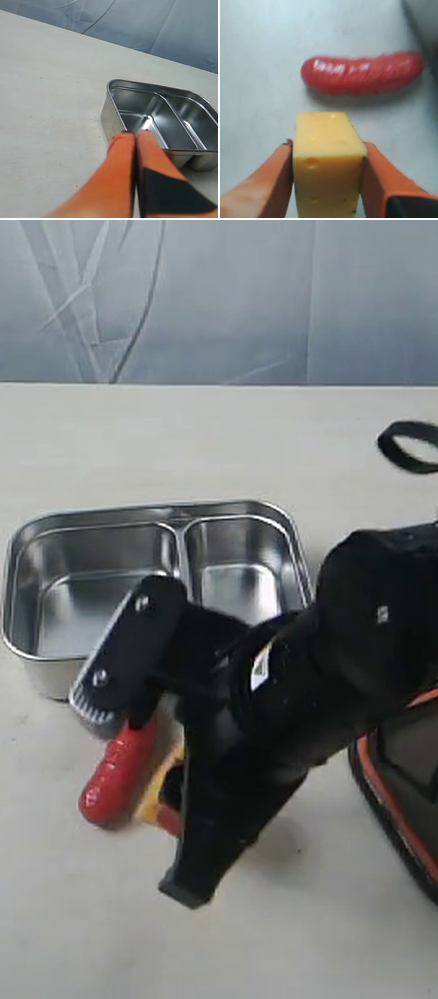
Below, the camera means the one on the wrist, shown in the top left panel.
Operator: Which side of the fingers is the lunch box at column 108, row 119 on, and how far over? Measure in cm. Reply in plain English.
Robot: The horizontal offset in the image from the tool tip to the lunch box at column 108, row 119 is 3.9 centimetres left.
